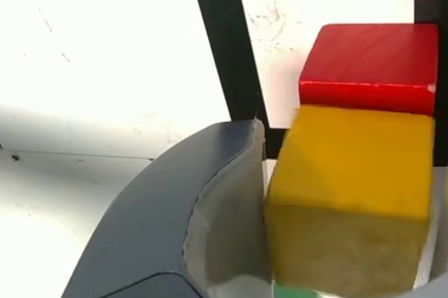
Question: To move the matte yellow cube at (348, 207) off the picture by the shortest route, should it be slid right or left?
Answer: Right.

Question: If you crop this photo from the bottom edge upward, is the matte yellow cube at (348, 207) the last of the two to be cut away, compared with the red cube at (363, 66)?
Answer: No.

